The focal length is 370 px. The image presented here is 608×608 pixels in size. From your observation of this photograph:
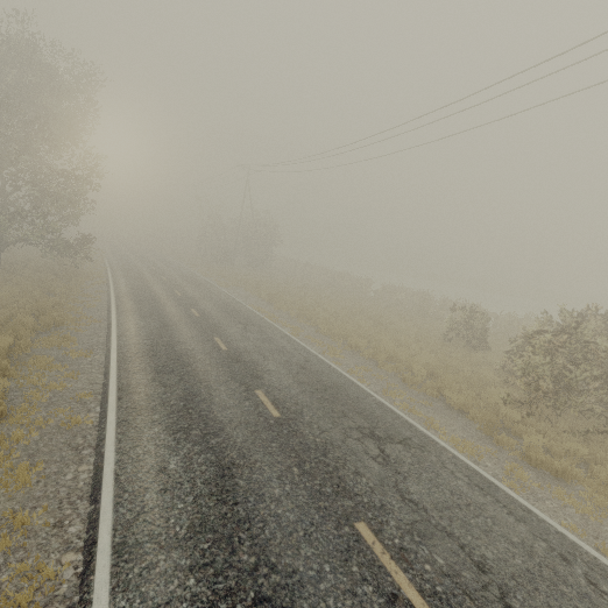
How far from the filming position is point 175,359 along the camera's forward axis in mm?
11972

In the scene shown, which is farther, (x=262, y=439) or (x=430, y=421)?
(x=430, y=421)

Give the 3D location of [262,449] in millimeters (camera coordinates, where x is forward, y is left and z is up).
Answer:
(7705, 855, -2960)

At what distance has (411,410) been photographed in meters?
11.0

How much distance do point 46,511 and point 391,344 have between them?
14.1 m

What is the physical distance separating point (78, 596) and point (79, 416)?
14.0ft

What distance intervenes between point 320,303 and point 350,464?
19.6m

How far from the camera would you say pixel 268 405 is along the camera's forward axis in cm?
960

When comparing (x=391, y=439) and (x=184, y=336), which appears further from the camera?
(x=184, y=336)

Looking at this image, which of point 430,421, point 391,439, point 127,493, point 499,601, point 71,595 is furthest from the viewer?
point 430,421

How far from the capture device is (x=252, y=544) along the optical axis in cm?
540

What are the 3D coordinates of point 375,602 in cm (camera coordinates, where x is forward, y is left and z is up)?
(479, -88, -371)

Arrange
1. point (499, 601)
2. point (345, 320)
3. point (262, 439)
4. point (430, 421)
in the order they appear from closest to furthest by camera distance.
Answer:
point (499, 601) → point (262, 439) → point (430, 421) → point (345, 320)

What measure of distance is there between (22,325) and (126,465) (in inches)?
355

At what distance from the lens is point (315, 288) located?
3157 centimetres

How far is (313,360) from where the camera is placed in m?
13.9

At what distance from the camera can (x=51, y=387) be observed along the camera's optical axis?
947 cm

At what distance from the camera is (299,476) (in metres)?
6.99

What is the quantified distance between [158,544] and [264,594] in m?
1.64

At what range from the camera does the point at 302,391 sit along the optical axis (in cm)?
1078

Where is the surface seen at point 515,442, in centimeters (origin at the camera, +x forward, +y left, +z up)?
(978, -538, -351)

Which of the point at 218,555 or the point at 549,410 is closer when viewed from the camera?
the point at 218,555
